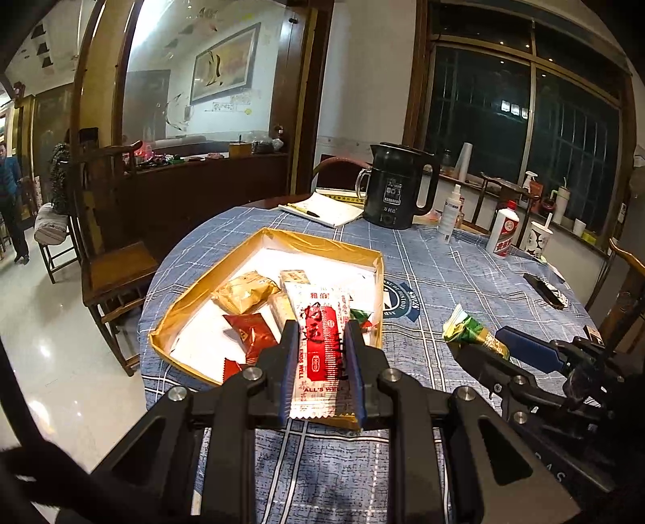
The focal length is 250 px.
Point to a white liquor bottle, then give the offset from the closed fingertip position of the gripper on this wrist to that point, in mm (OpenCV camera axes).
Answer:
(504, 230), offset (540, -138, 443)

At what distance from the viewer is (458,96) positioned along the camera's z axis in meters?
1.285

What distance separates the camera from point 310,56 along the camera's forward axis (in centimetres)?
137.3

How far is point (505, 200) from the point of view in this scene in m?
1.230

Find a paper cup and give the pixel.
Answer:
(538, 238)

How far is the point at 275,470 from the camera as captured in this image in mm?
146

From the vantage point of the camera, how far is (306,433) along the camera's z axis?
182mm

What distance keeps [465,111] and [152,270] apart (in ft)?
6.937

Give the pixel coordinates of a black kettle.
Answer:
(397, 188)

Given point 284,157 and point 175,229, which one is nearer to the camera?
point 175,229

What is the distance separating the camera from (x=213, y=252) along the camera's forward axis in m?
0.433

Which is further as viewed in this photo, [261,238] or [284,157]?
[284,157]

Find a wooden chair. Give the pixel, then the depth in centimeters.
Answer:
[113, 258], 85.1 centimeters

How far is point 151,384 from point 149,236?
45.76 inches

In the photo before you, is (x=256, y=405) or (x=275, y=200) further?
(x=275, y=200)

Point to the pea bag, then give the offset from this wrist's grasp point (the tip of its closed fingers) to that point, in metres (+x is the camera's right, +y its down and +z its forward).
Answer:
(470, 333), offset (0.088, 0.005, -0.009)

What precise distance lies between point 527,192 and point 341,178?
1.429m

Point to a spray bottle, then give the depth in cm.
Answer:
[452, 212], 58.7 cm

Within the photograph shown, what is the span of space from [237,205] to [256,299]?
4.495 ft

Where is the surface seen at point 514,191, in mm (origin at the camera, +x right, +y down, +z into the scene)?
(1253, -479, 1176)

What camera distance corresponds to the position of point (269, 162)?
1583 mm

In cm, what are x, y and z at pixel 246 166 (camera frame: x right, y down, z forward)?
(-46.6, -63.2, 144.8)

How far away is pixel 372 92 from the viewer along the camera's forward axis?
155.2 centimetres
